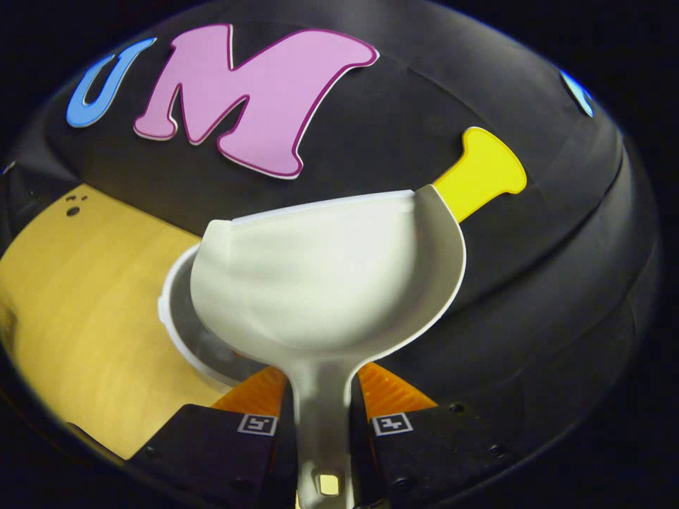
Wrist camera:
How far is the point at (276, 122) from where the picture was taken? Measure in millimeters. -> 280
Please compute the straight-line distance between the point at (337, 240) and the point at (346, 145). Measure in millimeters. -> 232
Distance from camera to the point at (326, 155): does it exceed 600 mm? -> no
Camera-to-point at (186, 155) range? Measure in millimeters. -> 310
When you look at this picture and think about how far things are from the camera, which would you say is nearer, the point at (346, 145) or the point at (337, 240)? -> point at (337, 240)
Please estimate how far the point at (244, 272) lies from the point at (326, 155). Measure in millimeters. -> 263
